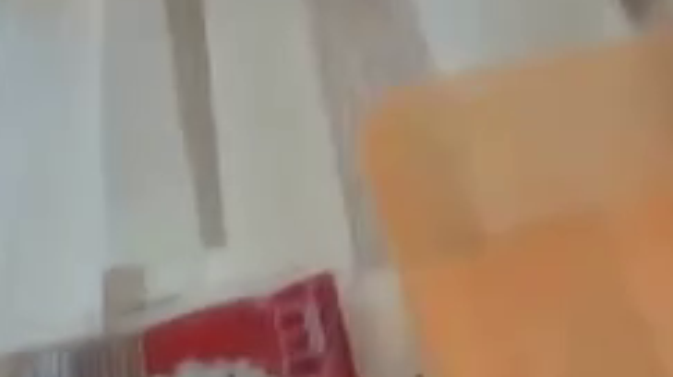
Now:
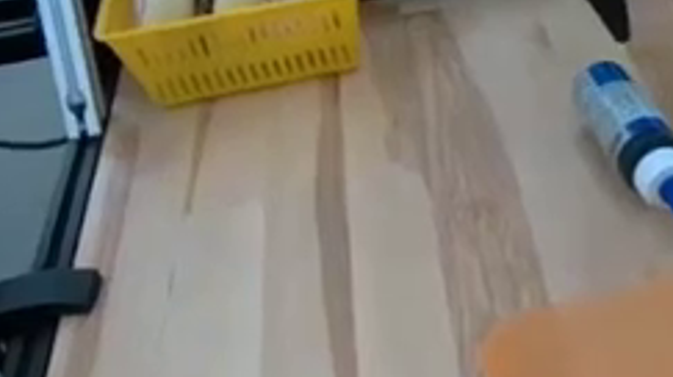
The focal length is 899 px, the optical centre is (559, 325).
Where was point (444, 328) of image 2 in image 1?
[320, 124]
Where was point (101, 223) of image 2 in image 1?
out of view
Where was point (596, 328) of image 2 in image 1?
[493, 109]
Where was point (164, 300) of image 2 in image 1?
out of view
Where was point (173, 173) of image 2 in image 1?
out of view
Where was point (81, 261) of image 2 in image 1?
out of view
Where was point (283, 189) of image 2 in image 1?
out of view
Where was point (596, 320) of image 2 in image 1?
[492, 99]
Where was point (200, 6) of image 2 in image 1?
out of view
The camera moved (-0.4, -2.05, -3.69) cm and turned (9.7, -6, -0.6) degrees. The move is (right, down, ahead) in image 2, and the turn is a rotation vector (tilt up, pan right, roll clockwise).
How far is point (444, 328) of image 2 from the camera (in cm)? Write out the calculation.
Match in image 1: (320, 124)
Lens distortion: small
Corrected for the turn = (320, 124) rotated by (-9.7, 6, 0.6) degrees = (424, 280)
Disparity in y = 280 - 328 = -48 px
Pixels from centre = 280 - 325 = -45 px
Depth = (focal length * move down - pixels from centre * move ahead) / disparity = (899 * (-2.05) - (-45) * (-3.69)) / (-48) = (-1842.95 - 166.05) / (-48) = -2009 / (-48) = 41.9 cm
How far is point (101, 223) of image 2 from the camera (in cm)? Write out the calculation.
Match in image 1: out of view, so can't triangulate
Estimated depth ~ 48.3 cm
